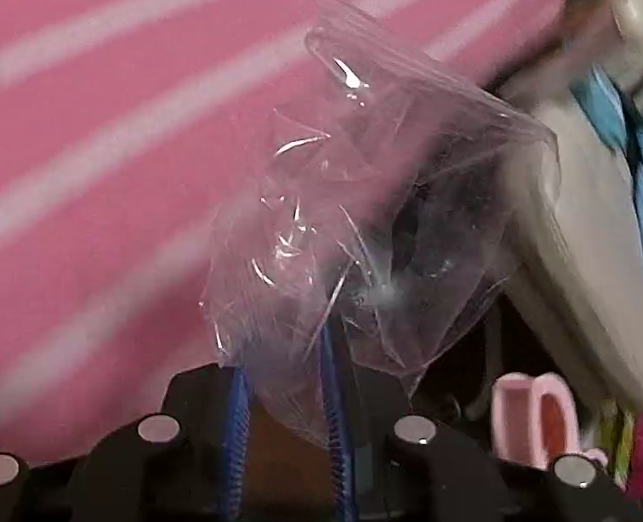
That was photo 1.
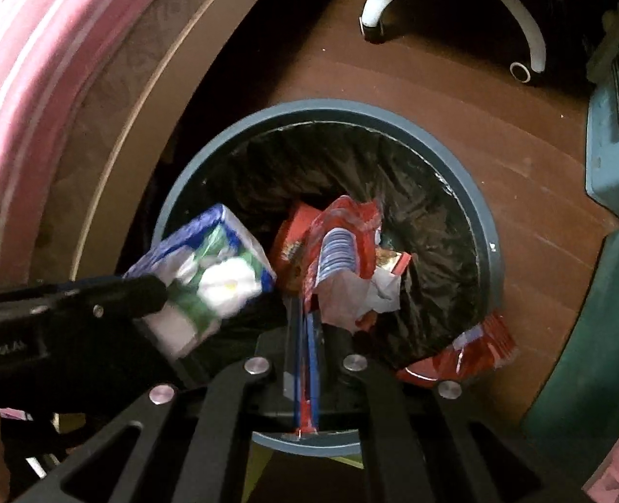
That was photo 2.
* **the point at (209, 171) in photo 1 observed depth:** 27.4 centimeters
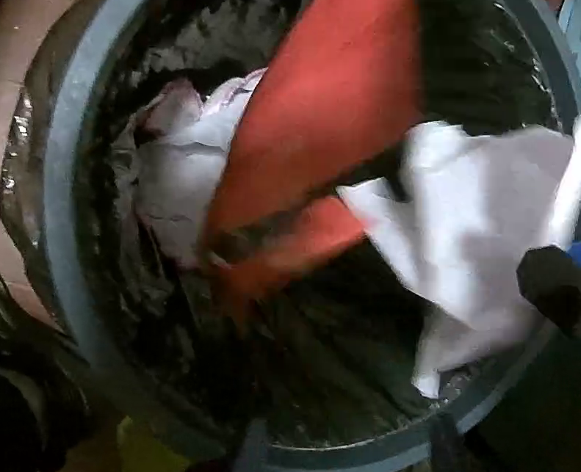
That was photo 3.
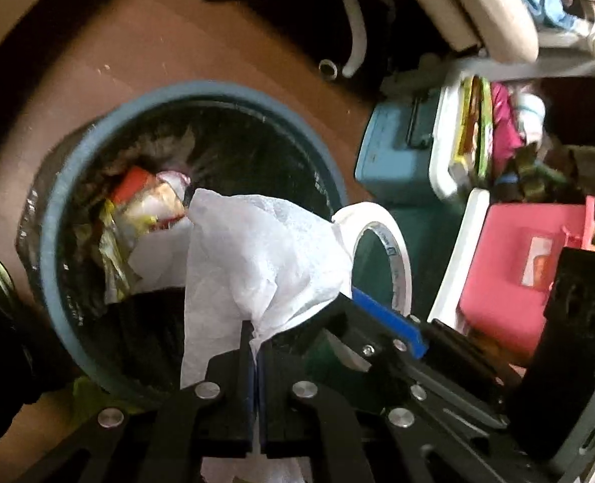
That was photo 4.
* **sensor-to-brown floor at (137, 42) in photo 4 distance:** 39.7 centimeters
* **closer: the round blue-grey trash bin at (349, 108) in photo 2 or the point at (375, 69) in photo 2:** the round blue-grey trash bin at (349, 108) in photo 2
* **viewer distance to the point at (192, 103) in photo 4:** 20.4 centimeters
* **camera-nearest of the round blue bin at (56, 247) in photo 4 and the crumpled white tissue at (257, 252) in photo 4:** the crumpled white tissue
